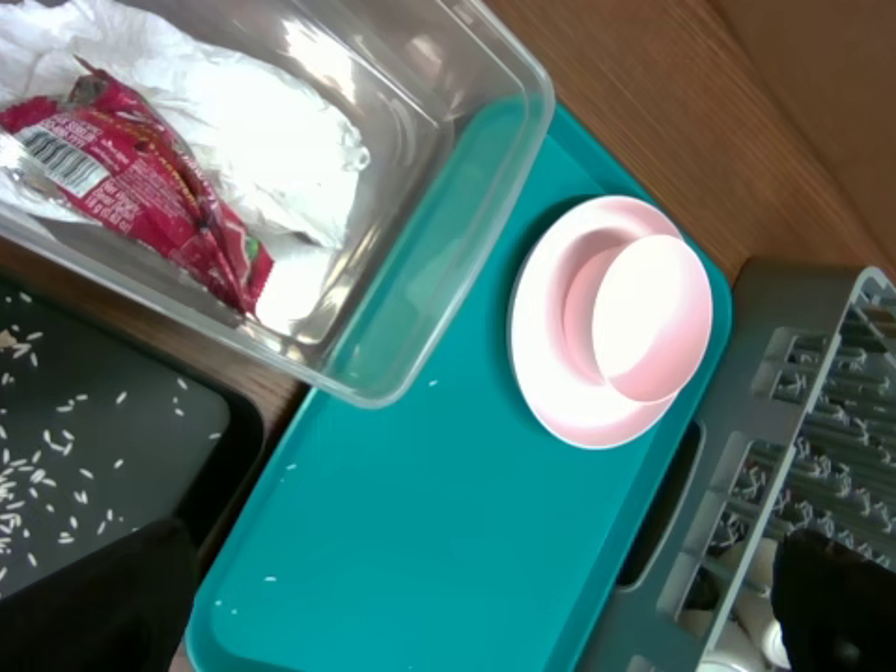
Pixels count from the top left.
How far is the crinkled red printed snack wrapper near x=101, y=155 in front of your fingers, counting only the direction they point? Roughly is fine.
approx. 0.18 metres
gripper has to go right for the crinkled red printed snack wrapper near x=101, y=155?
no
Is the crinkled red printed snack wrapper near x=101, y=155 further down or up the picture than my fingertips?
up
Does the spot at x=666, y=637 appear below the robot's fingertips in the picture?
yes
